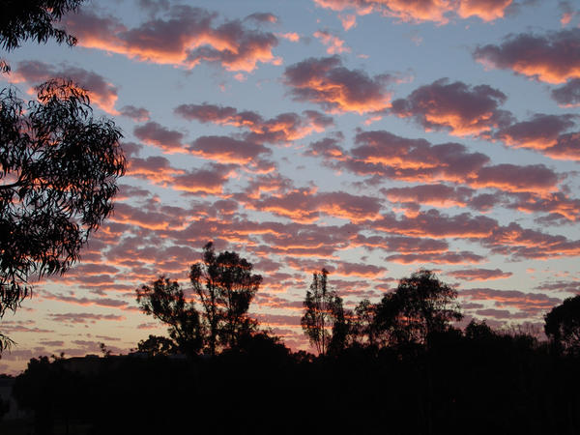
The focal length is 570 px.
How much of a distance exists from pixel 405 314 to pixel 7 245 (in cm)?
5337

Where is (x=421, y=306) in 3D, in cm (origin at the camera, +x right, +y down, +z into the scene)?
(1401, 950, 6081)

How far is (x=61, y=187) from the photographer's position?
534 inches

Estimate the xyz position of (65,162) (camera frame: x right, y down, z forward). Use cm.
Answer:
(-535, -130, 1362)

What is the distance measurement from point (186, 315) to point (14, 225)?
48.8 metres

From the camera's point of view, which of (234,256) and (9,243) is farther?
(234,256)

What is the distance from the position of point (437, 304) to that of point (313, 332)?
16448mm

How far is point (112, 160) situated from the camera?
14.5m

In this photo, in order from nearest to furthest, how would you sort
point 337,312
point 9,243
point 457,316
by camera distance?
point 9,243 → point 457,316 → point 337,312

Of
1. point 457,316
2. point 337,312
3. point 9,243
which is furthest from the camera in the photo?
point 337,312

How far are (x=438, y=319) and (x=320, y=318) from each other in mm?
15708

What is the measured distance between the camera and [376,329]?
64.1m

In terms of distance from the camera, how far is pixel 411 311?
6150 cm

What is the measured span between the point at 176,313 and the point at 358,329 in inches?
856

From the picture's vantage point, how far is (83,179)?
13930mm

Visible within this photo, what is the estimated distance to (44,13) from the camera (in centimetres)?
1506

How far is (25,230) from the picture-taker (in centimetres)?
1308

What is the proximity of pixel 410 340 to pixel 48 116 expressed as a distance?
175 ft

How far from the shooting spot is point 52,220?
44.5ft

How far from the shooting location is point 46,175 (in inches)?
530

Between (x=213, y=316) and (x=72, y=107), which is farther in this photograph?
(x=213, y=316)

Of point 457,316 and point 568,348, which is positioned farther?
point 568,348

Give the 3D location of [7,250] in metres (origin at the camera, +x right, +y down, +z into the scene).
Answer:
(-6.25, 0.74, 12.66)
